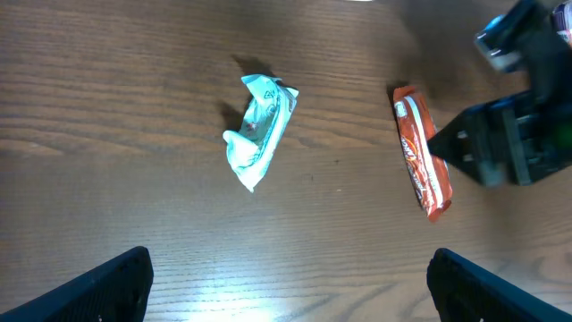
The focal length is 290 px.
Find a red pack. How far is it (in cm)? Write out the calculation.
Pixel: (425, 165)
Edges: (403, 87), (440, 213)
Span in pixels = sqrt((440 - 403)**2 + (213 - 87)**2) = 131 px
Physical span ~ 17.6 cm
Distance from the camera = focal length * physical span / span in pixels = 290 * 17.6 / 131 = 39.0 cm
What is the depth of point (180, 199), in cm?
31.0
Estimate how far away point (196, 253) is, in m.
0.313
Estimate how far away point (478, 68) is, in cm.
42.3
